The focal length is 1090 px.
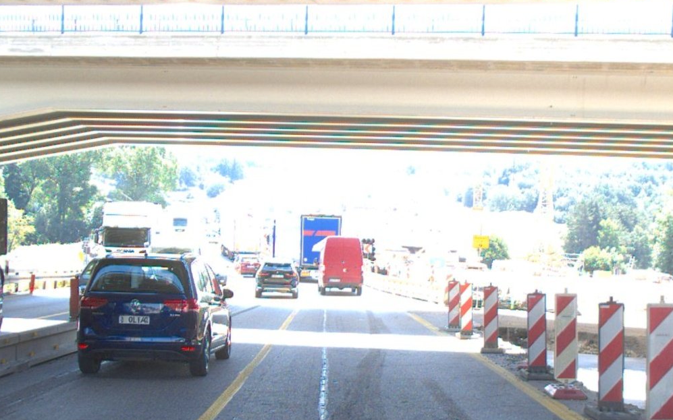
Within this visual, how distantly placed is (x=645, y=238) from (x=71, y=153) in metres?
36.6

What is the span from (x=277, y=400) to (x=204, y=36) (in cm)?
1927

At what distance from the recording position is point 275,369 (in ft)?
53.6

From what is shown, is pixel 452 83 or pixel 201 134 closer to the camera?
pixel 452 83

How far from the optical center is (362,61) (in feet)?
97.9

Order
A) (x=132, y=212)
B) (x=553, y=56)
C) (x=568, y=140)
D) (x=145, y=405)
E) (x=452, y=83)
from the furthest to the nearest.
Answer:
1. (x=132, y=212)
2. (x=568, y=140)
3. (x=452, y=83)
4. (x=553, y=56)
5. (x=145, y=405)

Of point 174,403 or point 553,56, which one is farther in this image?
point 553,56

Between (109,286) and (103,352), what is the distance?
49.2 inches

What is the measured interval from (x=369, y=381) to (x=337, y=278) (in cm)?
3455

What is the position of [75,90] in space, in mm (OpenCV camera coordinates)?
(-7816, -3411, 33096)

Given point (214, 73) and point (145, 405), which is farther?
point (214, 73)

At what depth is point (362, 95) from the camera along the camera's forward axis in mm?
31039

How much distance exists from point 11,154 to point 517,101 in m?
20.8

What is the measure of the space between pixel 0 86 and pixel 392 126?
12129mm

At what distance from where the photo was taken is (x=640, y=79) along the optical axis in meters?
29.3

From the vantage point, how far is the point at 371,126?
1378 inches

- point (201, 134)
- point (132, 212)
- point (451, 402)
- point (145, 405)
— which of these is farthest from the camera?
point (132, 212)

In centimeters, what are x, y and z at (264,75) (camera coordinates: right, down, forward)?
(-208, -370, 3172)

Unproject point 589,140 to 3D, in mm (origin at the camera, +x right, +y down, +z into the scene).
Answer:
(8166, -2141, 35147)

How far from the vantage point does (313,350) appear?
20.1 metres

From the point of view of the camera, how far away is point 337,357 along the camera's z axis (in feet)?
61.3

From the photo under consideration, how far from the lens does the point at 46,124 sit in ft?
116

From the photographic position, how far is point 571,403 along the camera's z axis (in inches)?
503
